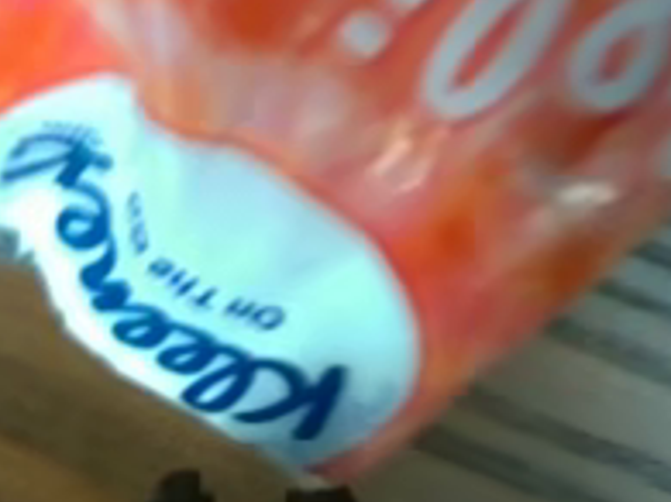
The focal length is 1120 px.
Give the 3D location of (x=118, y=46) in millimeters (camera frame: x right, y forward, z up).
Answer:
(-13, 67, 13)

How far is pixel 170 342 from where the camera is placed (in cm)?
7.6

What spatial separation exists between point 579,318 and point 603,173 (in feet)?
0.149

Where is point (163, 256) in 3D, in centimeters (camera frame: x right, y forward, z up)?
(-1.1, 7.3, 0.0)

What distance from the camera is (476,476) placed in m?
0.134

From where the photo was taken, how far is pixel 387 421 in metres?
0.082

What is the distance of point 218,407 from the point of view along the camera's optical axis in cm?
7.9

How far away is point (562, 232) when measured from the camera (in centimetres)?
7.6

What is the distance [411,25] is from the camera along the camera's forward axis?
0.066m

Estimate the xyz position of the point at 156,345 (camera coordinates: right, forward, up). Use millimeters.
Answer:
(-12, 76, -6)

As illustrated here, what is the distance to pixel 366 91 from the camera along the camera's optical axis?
6.8 centimetres

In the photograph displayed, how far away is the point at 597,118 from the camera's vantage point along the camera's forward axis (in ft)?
0.233

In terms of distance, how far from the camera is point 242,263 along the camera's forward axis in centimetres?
7.4
